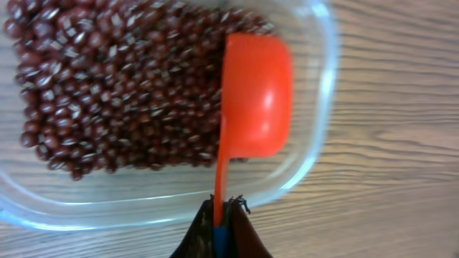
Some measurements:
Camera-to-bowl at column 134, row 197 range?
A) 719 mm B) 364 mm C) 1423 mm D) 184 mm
D
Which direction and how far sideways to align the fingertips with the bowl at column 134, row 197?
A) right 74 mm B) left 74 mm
B
